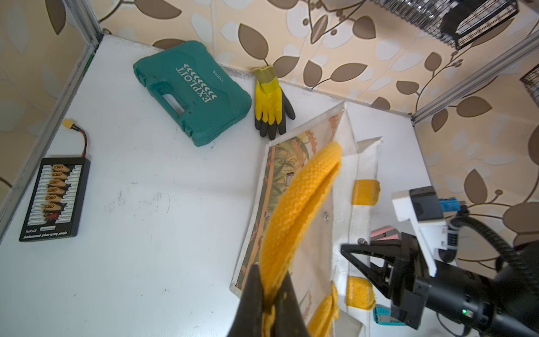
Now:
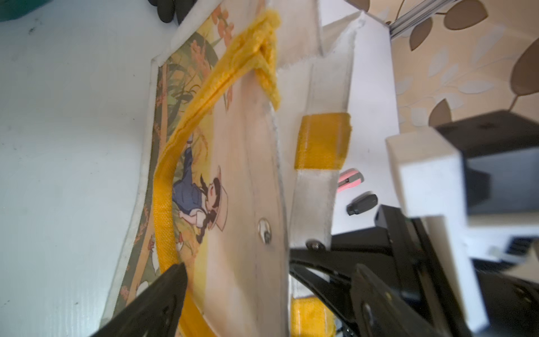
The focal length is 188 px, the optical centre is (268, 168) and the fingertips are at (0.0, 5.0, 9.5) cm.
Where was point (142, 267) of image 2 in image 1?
[254, 254]
